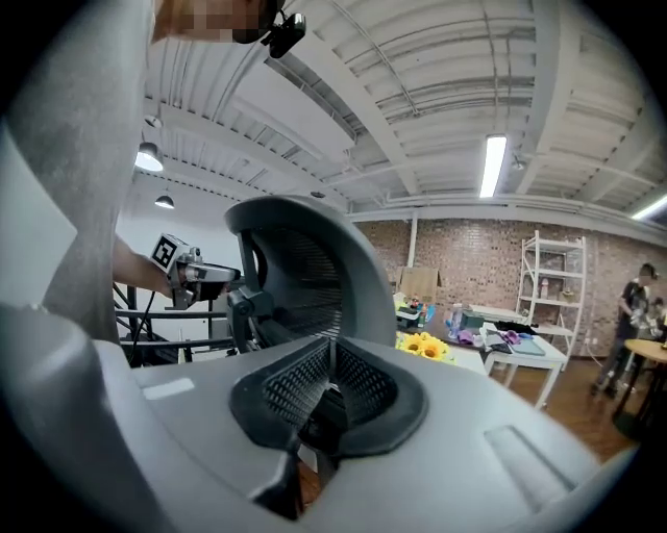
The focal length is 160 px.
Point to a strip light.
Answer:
(492, 165)

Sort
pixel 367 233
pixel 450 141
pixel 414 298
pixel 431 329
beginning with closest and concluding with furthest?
pixel 431 329
pixel 414 298
pixel 450 141
pixel 367 233

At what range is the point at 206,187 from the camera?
4.043 metres

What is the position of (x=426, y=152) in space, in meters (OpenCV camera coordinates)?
(1.381, -1.671, 1.894)

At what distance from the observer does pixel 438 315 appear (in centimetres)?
139.0

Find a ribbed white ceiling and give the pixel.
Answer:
(437, 72)

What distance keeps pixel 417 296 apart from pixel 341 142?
199.1 cm

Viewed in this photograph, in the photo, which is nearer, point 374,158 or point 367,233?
point 374,158

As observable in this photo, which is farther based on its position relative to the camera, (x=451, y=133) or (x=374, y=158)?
(x=374, y=158)

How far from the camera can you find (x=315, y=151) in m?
1.975

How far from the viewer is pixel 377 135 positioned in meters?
1.580

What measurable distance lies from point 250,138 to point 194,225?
4016 mm

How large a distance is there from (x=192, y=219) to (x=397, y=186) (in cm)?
617.3

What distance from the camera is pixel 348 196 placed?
397.0cm

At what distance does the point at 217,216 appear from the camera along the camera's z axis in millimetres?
4673

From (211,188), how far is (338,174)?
4.377 metres

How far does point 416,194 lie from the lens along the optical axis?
2.770 meters

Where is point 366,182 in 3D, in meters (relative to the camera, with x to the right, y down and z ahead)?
(0.583, -1.517, 2.762)

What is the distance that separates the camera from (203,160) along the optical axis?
2.547 metres
